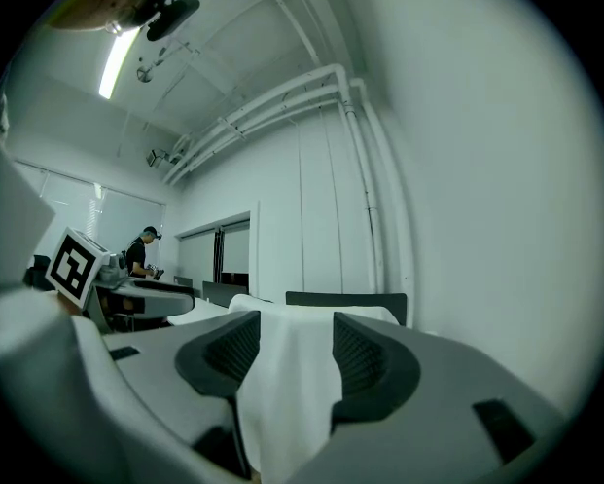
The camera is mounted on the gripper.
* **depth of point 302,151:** 4.3 feet.
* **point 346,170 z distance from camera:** 3.6 feet.
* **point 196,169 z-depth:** 7.5 feet.
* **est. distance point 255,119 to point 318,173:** 3.3 feet.
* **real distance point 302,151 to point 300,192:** 1.5 feet.
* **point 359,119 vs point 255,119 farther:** Point 255,119.
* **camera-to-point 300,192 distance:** 4.1 feet.
